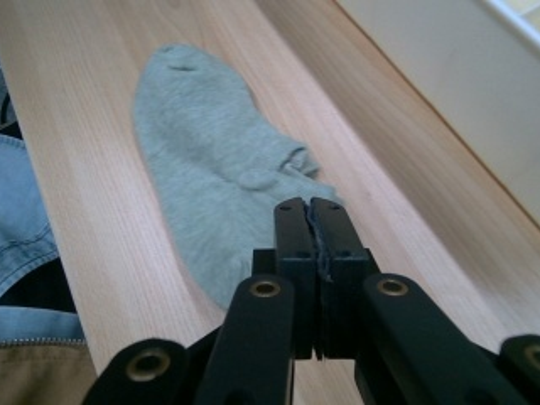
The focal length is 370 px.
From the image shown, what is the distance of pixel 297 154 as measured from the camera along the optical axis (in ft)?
0.605

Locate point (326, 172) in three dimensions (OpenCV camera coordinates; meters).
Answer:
(0.031, -0.016, 0.197)

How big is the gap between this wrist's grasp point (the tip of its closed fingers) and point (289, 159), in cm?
7.5

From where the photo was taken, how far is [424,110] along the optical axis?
0.203 meters

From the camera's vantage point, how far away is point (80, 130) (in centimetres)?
22.7

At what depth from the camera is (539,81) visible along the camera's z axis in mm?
127

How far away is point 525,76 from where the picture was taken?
131mm

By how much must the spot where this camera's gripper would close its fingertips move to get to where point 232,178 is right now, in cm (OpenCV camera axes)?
(-3.0, -1.9, 7.7)

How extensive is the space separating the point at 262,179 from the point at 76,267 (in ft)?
0.361

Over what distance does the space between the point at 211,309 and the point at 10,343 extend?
0.126 m

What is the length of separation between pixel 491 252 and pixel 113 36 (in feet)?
0.872

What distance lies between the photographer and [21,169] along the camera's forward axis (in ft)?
0.973

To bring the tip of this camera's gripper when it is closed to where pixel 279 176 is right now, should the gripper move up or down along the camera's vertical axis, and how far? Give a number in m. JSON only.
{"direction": "up", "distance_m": 0.019}

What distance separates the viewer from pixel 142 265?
0.191 metres

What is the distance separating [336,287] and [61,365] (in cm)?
21.9

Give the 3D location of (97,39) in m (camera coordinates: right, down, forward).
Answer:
(-0.119, -0.112, 0.252)

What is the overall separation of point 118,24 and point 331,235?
249mm

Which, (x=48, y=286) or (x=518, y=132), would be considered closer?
(x=518, y=132)

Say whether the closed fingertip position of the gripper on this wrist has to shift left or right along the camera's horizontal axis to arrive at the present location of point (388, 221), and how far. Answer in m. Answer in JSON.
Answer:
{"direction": "right", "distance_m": 0.049}

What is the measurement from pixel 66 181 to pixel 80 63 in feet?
0.287

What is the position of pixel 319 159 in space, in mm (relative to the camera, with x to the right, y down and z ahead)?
(27, -24, 200)

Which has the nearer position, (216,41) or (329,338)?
(329,338)

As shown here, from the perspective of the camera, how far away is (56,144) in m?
0.226

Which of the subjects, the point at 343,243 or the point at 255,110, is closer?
the point at 343,243

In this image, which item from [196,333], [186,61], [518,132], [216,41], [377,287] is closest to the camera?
[377,287]

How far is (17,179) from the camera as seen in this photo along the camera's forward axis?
293mm

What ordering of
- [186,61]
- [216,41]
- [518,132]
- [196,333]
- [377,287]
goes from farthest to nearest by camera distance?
[216,41] > [186,61] > [196,333] > [518,132] > [377,287]
